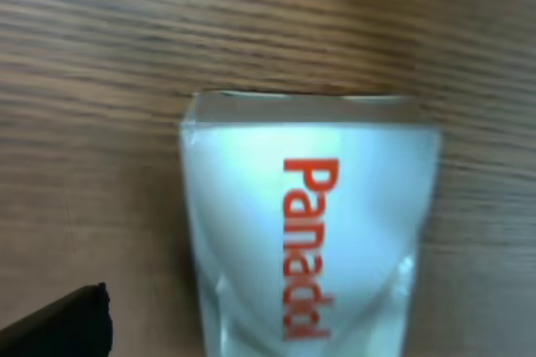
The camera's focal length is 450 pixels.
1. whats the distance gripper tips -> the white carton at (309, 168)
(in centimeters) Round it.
~3 centimeters.
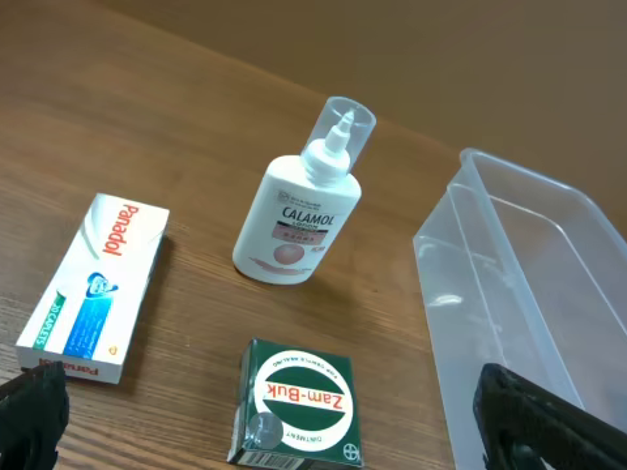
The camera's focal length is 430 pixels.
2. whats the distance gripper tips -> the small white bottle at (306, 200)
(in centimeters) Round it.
~17 centimeters.
